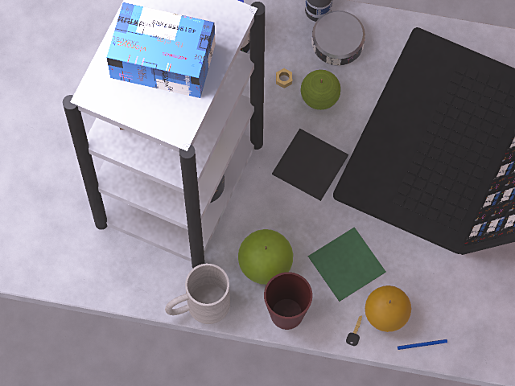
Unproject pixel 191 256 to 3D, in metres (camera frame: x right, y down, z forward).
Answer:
(-0.099, 0.095, 2.578)

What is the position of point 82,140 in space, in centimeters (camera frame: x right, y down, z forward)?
(-23.6, -7.1, 231.0)

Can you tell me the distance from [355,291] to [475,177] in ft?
0.873

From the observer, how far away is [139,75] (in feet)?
7.178

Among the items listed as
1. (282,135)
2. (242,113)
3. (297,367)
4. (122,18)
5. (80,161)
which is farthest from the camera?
(297,367)

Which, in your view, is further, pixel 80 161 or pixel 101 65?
pixel 80 161

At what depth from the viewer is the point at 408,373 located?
11.239ft

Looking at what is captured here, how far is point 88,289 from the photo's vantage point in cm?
262.9

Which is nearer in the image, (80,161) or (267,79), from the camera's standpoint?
(80,161)

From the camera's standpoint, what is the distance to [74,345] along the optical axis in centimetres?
344.3

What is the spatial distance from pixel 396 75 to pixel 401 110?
6.2cm

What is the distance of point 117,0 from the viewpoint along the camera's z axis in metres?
2.796

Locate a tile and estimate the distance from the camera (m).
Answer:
(347, 264), 2.641 m

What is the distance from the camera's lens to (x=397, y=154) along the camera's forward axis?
269.2cm

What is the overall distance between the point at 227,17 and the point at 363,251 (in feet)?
1.810

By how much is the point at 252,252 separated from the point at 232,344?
0.900 meters

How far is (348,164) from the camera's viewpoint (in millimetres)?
2687

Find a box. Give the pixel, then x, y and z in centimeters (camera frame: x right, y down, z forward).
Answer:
(161, 50), at (-12.1, -18.0, 216.0)

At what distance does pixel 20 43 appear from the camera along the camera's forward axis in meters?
2.770
